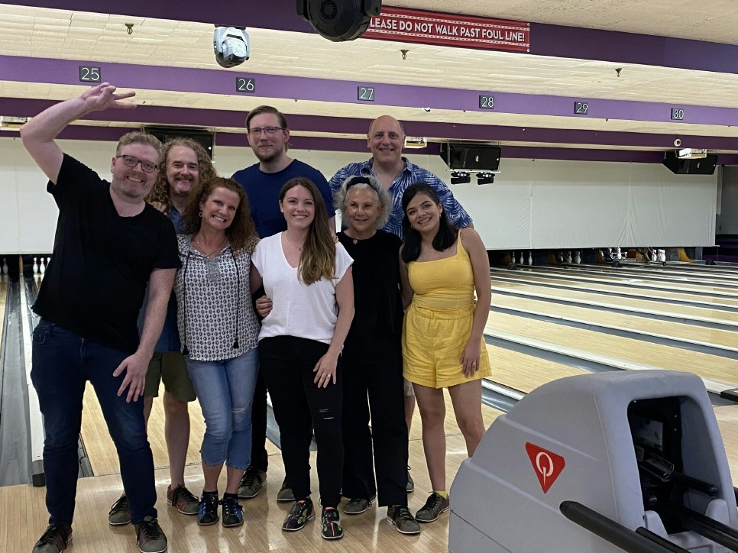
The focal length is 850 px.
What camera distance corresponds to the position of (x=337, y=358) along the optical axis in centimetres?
257

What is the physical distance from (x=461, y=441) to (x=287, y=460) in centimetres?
122

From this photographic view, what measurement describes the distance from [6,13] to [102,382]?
4184 millimetres

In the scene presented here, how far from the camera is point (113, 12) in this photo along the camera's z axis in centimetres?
462

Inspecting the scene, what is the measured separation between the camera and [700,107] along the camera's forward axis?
34.5 feet

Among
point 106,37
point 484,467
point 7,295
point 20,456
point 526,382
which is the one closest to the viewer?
point 484,467

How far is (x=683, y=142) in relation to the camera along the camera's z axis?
13.9m

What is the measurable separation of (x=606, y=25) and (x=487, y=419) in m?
2.87

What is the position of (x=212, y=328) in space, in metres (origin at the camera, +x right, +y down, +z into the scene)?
(-0.48, 0.16, 2.61)

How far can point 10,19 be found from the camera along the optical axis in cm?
594

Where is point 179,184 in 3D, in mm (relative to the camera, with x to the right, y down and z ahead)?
(-591, -286, 2727)

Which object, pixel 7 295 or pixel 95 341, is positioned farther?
pixel 7 295

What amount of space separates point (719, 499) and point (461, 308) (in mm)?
1072

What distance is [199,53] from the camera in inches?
282

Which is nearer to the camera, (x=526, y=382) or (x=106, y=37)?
(x=526, y=382)

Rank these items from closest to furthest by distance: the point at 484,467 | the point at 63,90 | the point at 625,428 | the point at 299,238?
the point at 625,428 < the point at 484,467 < the point at 299,238 < the point at 63,90

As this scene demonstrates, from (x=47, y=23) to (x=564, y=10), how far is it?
3446mm

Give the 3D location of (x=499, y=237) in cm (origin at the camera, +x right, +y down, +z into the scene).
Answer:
(232, -70, 1502)

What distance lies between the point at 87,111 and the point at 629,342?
17.7ft

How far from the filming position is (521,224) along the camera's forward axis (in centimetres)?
1522

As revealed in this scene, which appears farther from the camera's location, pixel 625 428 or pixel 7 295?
pixel 7 295

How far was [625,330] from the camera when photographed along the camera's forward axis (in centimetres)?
751

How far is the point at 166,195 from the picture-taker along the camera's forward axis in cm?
275
